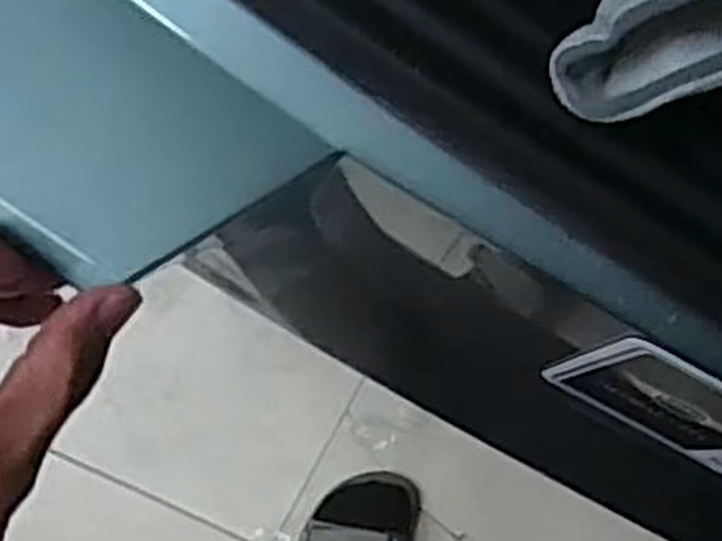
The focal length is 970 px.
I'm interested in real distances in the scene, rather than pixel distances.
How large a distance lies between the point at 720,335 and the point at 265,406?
0.792m

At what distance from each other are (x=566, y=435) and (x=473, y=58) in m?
0.278

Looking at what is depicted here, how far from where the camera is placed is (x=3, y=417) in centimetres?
27.3

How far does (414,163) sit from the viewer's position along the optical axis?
304 millimetres

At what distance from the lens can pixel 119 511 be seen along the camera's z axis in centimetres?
113.8

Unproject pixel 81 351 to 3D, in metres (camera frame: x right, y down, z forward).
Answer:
(-0.070, 0.021, 0.283)

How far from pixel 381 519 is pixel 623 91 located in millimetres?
832

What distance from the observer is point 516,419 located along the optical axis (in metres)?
0.500

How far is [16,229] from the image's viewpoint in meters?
0.294

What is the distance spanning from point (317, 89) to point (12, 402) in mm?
117

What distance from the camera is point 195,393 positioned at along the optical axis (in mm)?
1076

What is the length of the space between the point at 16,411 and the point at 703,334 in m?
0.192

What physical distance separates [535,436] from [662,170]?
0.816 ft

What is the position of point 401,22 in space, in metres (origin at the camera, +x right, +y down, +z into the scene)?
(0.013, -0.069, 0.274)

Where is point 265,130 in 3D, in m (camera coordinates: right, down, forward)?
(-0.026, -0.042, 0.304)

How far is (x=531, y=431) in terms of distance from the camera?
0.498 meters

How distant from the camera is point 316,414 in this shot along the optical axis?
105.4 centimetres

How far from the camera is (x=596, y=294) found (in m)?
0.300
